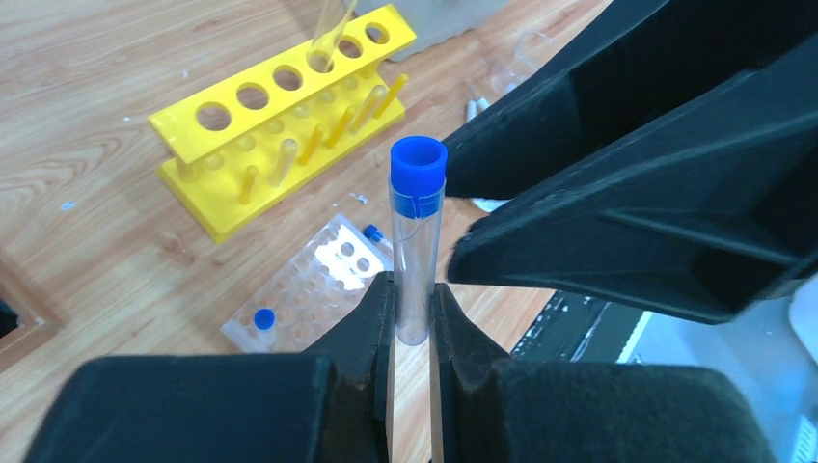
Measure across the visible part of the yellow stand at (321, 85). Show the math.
Real span ≈ 24.5 cm
Opposite edges: (171, 189), (408, 26)
Span in pixels = √((408 - 171)² + (189 - 26)²) = 288 px
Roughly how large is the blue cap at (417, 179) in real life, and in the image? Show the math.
Real span ≈ 1.8 cm
Opposite edges: (416, 217), (419, 136)
Span in pixels = √((419 - 416)² + (217 - 136)²) = 81 px
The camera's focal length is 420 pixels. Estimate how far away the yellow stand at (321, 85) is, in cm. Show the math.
Depth = focal length · real span / span in pixels = 420 · 24.5 / 288 = 35.7 cm
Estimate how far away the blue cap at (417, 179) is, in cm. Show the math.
Depth = focal length · real span / span in pixels = 420 · 1.8 / 81 = 9.3 cm
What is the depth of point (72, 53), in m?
0.33
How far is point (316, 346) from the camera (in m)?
0.09
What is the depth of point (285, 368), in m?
0.03
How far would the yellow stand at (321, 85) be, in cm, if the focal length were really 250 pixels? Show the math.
Depth = focal length · real span / span in pixels = 250 · 24.5 / 288 = 21.3 cm
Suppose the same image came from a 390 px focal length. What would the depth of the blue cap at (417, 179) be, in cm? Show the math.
Depth = focal length · real span / span in pixels = 390 · 1.8 / 81 = 8.7 cm
